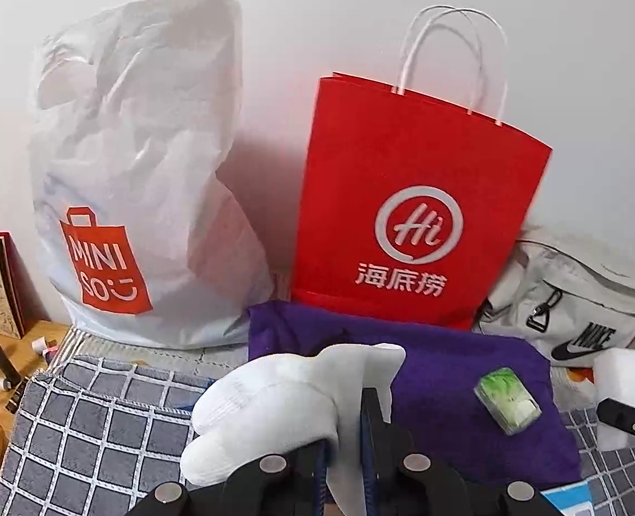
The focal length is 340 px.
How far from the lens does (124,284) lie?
24.6 centimetres

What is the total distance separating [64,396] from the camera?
24.9 centimetres

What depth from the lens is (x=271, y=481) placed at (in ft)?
0.208

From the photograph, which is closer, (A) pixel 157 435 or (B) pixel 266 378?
(B) pixel 266 378

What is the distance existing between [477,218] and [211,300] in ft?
0.852

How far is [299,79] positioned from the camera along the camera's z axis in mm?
344

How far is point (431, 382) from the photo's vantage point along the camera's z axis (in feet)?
1.126

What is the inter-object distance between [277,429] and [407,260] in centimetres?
27.3

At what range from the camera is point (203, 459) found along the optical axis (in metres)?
0.077

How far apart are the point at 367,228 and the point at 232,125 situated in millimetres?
155

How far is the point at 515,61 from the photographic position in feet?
1.024

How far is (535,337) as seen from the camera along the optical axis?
0.368 meters

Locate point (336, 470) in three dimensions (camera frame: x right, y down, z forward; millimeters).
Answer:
(5, 68, 93)

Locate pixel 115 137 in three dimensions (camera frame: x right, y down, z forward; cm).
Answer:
(-13.3, -8.5, 18.6)

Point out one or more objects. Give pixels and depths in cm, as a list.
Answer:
- purple cloth [446,371]: 35.8 cm
- checked cloth [88,437]: 22.8 cm
- white sock [281,409]: 8.8 cm
- red Haidilao paper bag [413,195]: 29.3 cm
- small green-and-white soft toy [508,399]: 30.3 cm
- white Miniso plastic bag [138,195]: 20.8 cm

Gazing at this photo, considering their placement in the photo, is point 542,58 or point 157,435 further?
point 542,58

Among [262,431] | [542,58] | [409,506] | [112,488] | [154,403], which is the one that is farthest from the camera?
[542,58]

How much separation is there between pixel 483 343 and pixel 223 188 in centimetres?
33.8
